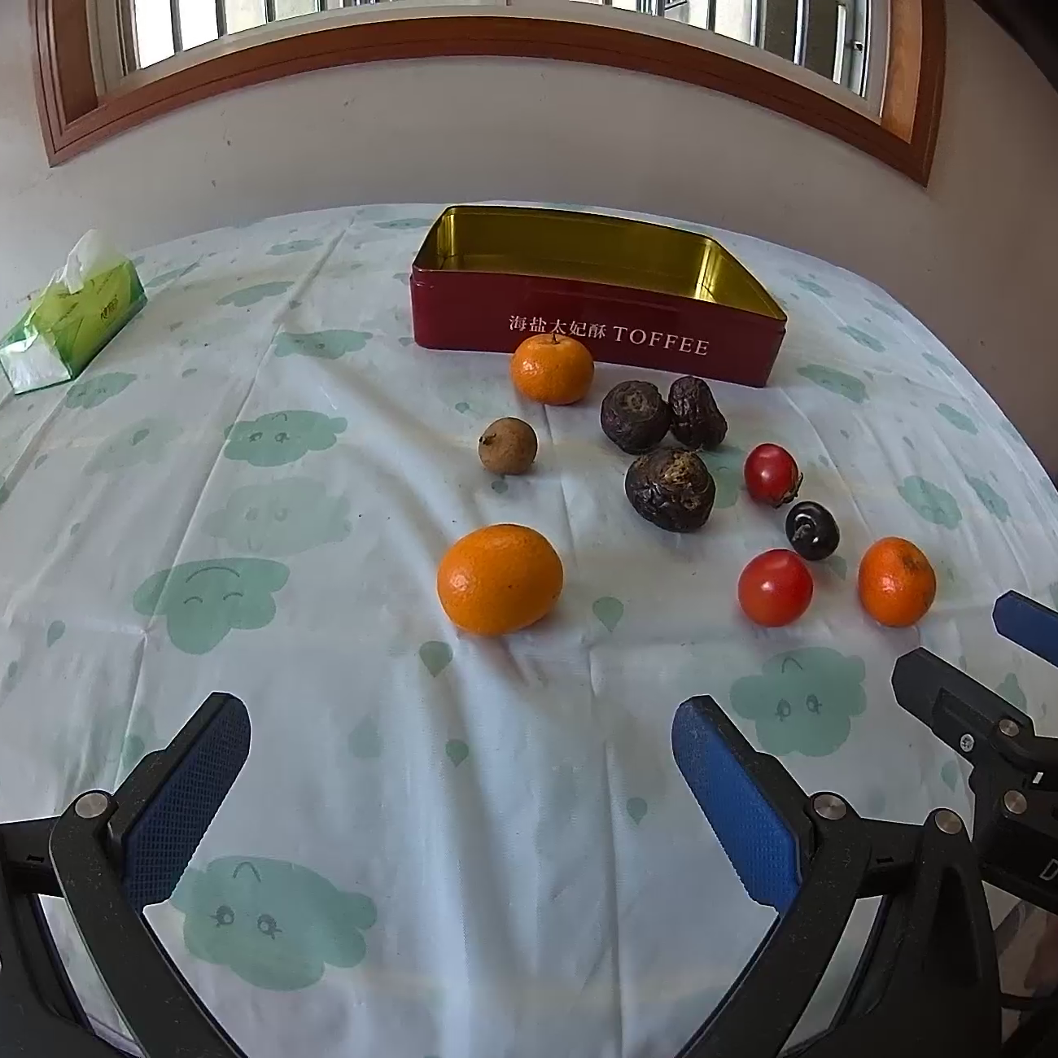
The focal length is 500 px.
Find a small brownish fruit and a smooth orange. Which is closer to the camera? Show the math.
Small brownish fruit: at (509, 446), depth ~ 20.4 cm
Smooth orange: at (500, 578), depth ~ 15.3 cm
Comparison: 15.3 < 20.4
Closer: smooth orange
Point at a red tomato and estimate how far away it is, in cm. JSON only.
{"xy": [776, 585], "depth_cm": 15.4}
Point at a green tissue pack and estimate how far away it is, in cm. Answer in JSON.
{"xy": [93, 295], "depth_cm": 30.5}
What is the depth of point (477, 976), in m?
0.103
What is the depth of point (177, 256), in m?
0.472
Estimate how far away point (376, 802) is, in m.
0.136
